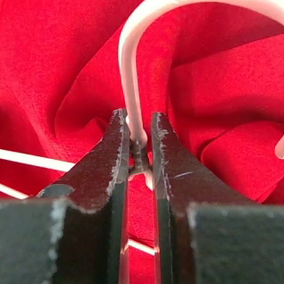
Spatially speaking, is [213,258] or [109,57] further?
[109,57]

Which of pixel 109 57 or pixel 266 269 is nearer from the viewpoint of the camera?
pixel 266 269

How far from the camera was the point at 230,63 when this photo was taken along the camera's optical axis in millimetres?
226

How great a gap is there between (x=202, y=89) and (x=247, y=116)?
1.44 inches

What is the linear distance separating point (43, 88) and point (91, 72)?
0.04 m

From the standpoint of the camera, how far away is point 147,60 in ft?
0.71

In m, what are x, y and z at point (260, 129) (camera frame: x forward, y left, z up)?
(0.235, -0.080, 0.009)

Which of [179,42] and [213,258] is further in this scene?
[179,42]

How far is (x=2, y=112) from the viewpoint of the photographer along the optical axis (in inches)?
11.89

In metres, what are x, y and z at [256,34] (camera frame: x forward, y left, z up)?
(0.229, -0.076, 0.072)

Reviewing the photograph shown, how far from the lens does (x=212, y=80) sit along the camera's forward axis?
9.18 inches

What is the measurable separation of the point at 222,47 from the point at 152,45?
5.4cm

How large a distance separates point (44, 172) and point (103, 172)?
0.22m

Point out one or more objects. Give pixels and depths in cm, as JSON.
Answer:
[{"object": "skirt", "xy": [15, 19], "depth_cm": 24.2}]

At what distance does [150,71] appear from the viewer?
221 millimetres

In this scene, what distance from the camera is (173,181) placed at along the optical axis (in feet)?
0.29

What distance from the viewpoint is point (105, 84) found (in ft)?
0.75

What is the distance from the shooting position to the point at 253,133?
23.4 centimetres
